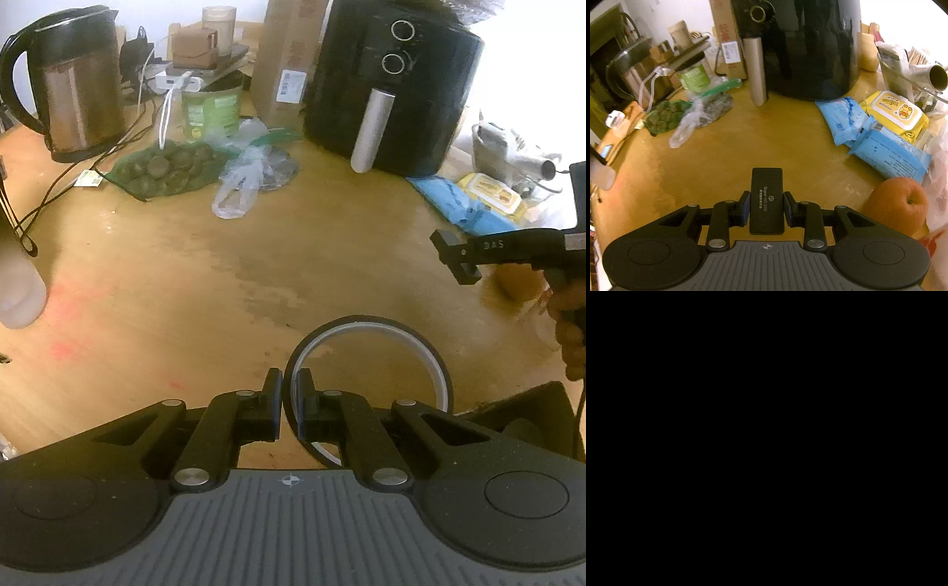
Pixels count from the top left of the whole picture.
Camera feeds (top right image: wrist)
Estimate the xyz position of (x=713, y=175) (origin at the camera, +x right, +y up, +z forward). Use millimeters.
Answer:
(-90, -34, 269)

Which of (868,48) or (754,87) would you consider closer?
(754,87)

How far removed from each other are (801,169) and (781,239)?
11.0 centimetres

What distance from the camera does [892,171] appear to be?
17.7 cm

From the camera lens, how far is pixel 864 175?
217mm

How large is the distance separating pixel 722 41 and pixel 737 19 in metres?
0.103

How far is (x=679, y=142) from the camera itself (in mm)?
335

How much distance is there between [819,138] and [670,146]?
0.314 metres

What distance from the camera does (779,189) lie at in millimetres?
127

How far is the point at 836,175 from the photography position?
0.748 feet

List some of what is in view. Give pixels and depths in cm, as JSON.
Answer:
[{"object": "black rectangular block", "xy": [767, 199], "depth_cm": 12.3}]

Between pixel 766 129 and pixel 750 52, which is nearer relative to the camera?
pixel 750 52

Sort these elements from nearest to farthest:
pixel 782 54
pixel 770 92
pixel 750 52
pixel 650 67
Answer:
pixel 750 52
pixel 782 54
pixel 770 92
pixel 650 67

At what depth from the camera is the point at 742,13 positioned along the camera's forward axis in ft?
0.752

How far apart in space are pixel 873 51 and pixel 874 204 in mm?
420

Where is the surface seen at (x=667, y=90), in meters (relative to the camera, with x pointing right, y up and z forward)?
(-0.375, 0.241, 0.514)

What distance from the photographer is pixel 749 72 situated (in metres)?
0.271

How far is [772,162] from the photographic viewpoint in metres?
0.264
